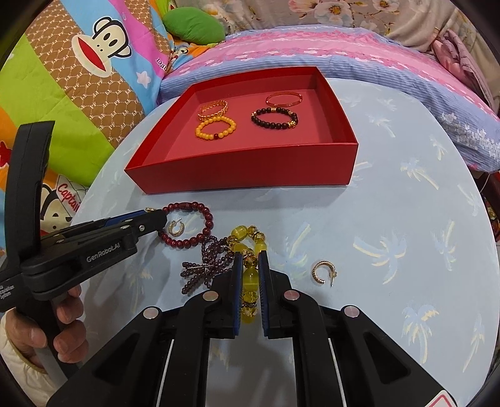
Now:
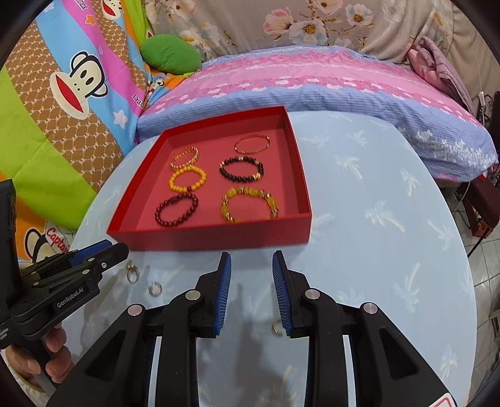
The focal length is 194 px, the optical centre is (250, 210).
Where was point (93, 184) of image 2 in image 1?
[111, 140]
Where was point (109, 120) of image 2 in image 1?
[132, 79]
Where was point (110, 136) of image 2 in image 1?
[132, 94]
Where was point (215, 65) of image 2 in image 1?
[239, 38]
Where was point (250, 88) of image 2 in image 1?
[278, 54]
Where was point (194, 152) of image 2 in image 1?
[223, 105]
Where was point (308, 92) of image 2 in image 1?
[337, 61]
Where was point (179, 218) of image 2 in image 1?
hidden
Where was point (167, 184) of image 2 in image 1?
[194, 131]
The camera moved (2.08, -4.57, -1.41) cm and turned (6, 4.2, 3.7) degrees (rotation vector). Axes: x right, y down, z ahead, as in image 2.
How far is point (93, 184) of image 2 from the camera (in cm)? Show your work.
In image 1: (111, 140)
Lens distortion: too large to triangulate
Depth ~ 35.1 cm
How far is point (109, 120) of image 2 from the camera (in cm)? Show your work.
In image 1: (132, 79)
Lens distortion: too large to triangulate
Depth ~ 37.6 cm
